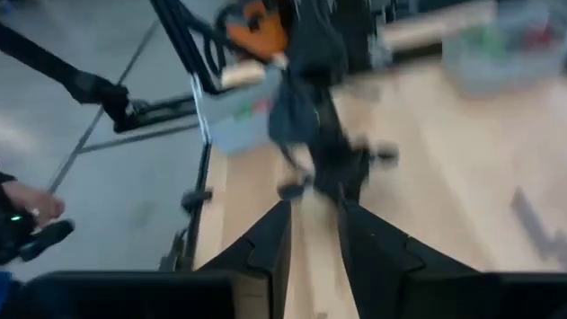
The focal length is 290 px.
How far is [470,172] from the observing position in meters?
0.453

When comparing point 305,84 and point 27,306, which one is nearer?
point 27,306

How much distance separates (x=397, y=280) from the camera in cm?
6.0

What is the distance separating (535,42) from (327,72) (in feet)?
1.543

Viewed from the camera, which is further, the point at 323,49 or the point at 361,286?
the point at 323,49

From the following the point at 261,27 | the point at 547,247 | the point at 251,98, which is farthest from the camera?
the point at 261,27

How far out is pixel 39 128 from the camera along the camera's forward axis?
266.1cm

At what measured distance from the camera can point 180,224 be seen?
1.560 metres

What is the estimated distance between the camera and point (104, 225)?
169.9 cm

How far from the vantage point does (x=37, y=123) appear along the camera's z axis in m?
2.744

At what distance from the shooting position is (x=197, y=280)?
0.034 metres

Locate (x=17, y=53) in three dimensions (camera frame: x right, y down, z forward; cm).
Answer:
(-56.6, -22.5, 61.7)

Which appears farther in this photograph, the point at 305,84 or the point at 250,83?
the point at 250,83

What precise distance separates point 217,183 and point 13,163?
9.062ft

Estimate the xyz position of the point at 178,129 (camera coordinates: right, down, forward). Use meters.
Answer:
(-0.782, -0.220, 2.159)

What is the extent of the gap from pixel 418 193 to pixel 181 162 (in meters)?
1.694

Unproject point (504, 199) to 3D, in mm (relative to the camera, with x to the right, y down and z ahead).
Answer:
(318, 58, 412)

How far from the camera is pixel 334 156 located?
37.8cm

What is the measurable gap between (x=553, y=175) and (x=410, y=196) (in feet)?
0.662

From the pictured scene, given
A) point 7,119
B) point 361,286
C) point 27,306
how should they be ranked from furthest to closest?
point 7,119 > point 361,286 > point 27,306

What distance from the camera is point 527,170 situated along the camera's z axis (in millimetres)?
432

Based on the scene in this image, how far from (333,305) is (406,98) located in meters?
0.429

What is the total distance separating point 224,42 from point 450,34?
0.460m
